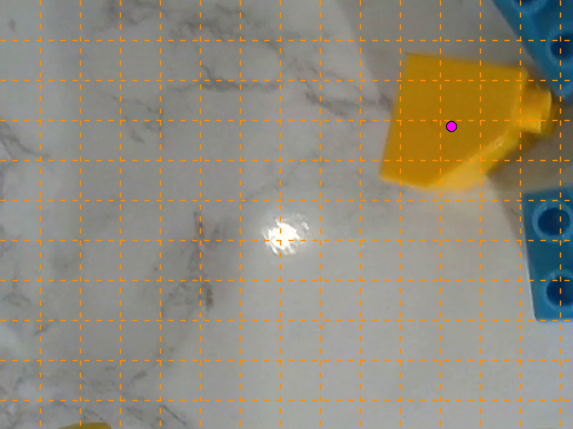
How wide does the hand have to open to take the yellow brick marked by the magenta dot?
1.6 inches

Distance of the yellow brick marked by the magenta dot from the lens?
5.8 inches

